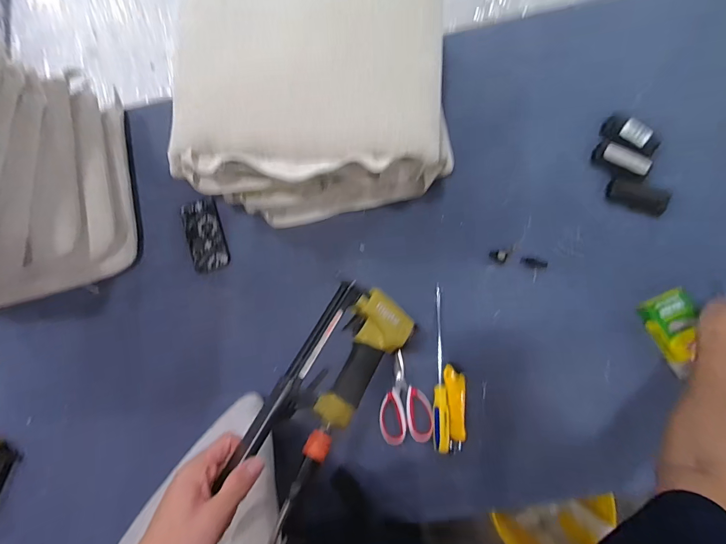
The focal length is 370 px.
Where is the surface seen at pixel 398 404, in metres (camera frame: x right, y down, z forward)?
(0.068, 0.255, 0.718)

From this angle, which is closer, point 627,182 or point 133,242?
point 627,182

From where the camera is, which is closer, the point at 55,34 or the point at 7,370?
the point at 7,370

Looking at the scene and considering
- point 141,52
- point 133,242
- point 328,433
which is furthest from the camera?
point 141,52

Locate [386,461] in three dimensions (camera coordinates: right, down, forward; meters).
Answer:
(0.044, 0.354, 0.694)

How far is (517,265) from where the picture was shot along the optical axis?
2.467 feet

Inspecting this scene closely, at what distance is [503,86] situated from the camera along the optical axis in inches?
31.21

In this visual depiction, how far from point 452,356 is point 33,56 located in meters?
1.446

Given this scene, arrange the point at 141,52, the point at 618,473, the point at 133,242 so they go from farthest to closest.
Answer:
the point at 141,52, the point at 133,242, the point at 618,473

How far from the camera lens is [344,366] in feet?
1.522

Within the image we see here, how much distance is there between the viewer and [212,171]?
0.613 metres

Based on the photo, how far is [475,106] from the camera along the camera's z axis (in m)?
0.785

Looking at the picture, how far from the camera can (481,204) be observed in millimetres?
773

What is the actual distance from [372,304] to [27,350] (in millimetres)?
889

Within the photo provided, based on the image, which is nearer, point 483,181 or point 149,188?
point 483,181

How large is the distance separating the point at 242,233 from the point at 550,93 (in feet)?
2.371

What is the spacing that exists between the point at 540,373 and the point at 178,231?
0.811 metres

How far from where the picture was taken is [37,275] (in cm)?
69.2

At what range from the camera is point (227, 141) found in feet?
1.991

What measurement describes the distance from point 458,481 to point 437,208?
52.5cm

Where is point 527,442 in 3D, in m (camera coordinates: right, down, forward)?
(0.306, 0.317, 0.692)

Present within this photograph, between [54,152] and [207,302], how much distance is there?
0.399 m

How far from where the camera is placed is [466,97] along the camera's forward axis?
79.0cm
